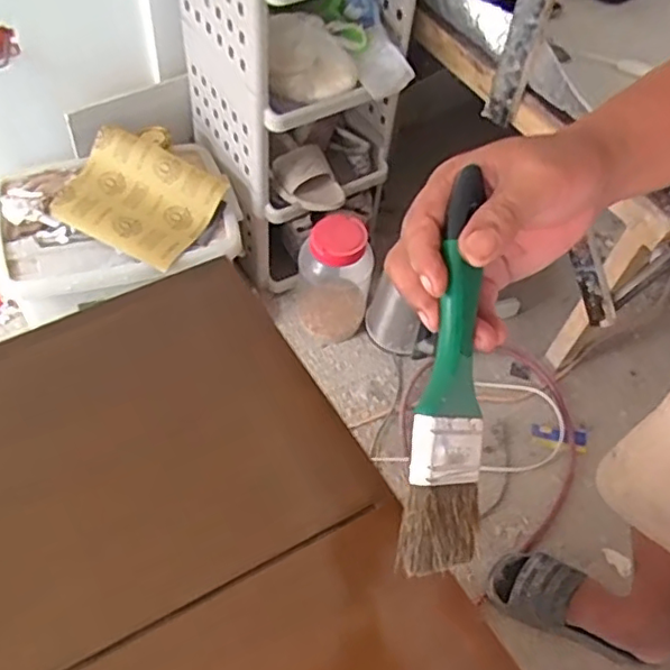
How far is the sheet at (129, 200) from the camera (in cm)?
123.1
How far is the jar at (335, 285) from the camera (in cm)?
126.2
